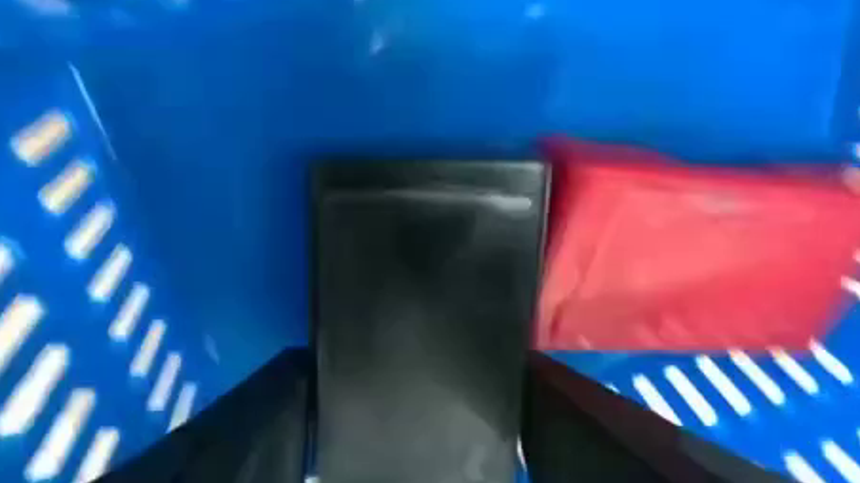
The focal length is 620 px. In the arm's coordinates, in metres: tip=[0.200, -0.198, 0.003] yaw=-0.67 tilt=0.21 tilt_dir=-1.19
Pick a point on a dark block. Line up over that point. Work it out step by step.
Dark block: at (427, 227)
Spot straight below the gripper: (415, 376)
Gap right in the picture ≈ 0.000 m
Gap up in the picture ≈ 0.029 m
Picture right, in the arm's axes = (cos(yaw), sin(yaw)) = (cos(-0.67), sin(-0.67)) = (0.784, -0.621)
Picture up, in the arm's axes = (-sin(yaw), cos(yaw)) = (0.621, 0.784)
Move = gap right × picture right + gap up × picture up = 0.000 × (0.784, -0.621) + 0.029 × (0.621, 0.784) = (0.018, 0.023) m
Goal = tip + move = (0.200, -0.198) + (0.018, 0.023) = (0.218, -0.175) m
Length of the move = √(0.018² + 0.023²) = 0.029 m
Lined up to begin with (within 0.02 m)? 0.029 ≥ 0.02, so no
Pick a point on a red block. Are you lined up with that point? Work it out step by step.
Red block: at (703, 253)
Spot straight below the gripper: (415, 376)
Gap right in the picture ≈ 0.066 m
Gap up in the picture ≈ 0.012 m
Picture right, in the arm's axes = (cos(yaw), sin(yaw)) = (cos(-0.67), sin(-0.67)) = (0.784, -0.621)
Picture up, in the arm's axes = (-sin(yaw), cos(yaw)) = (0.621, 0.784)
Move = gap right × picture right + gap up × picture up = 0.066 × (0.784, -0.621) + 0.012 × (0.621, 0.784) = (0.059, -0.032) m
Goal = tip + move = (0.200, -0.198) + (0.059, -0.032) = (0.259, -0.230) m
Length of the move = √(0.059² + (-0.032)²) = 0.067 m
Lined up (within 0.02 m)? 0.067 ≥ 0.02, so no
